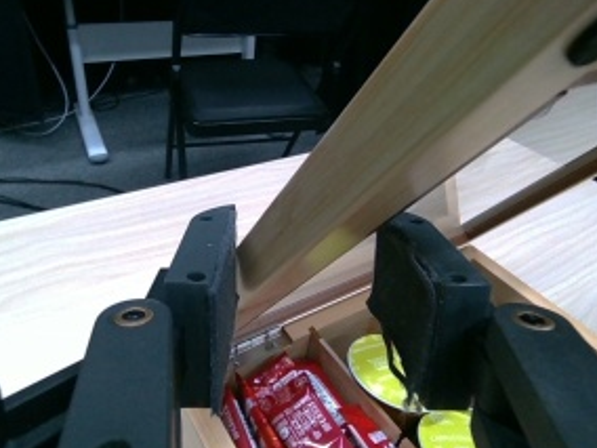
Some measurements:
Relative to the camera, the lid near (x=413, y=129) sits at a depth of six centimetres.
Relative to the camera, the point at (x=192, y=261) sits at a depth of eight centimetres.
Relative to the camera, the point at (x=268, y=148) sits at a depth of one hundred eighty-five centimetres.
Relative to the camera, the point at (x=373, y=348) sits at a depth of twenty-five centimetres.
